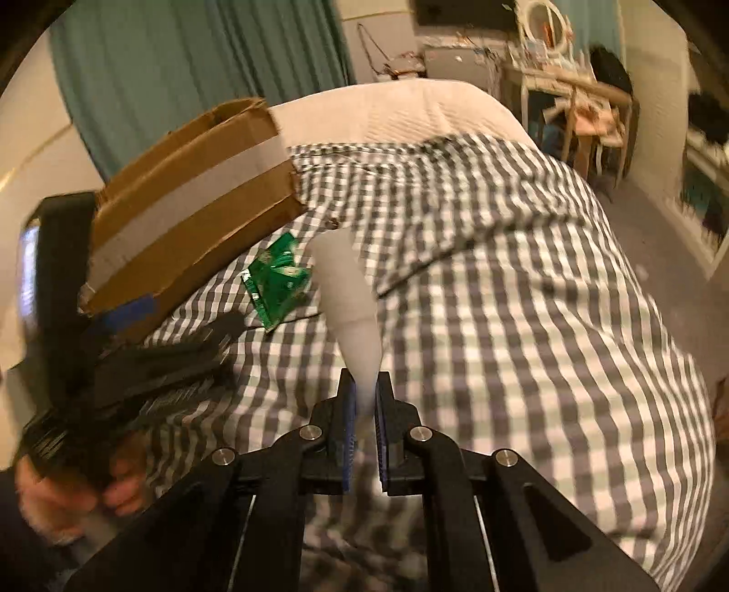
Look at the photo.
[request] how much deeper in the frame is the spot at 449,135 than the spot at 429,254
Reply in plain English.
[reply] That's about 0.08m.
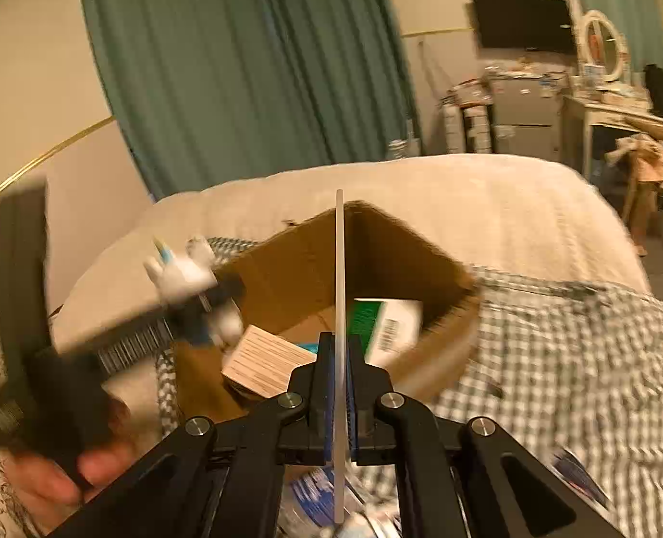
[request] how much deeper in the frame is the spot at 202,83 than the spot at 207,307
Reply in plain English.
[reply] That's about 1.10m.
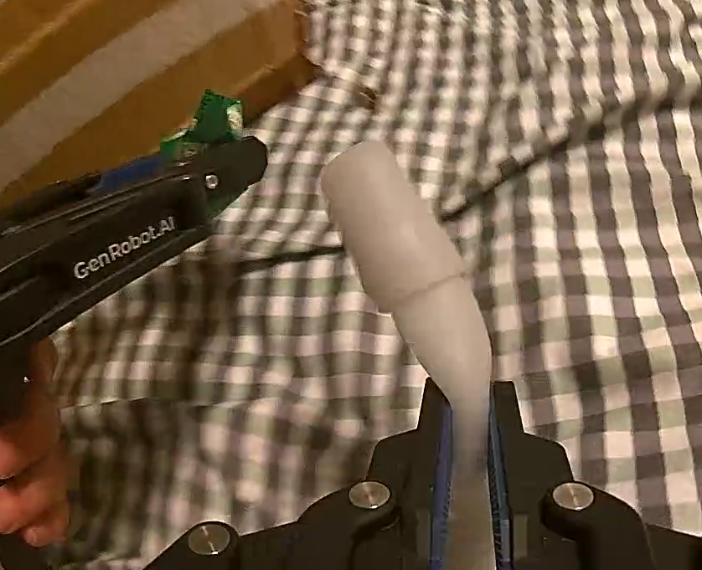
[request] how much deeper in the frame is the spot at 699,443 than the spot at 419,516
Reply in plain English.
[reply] That's about 0.05m.
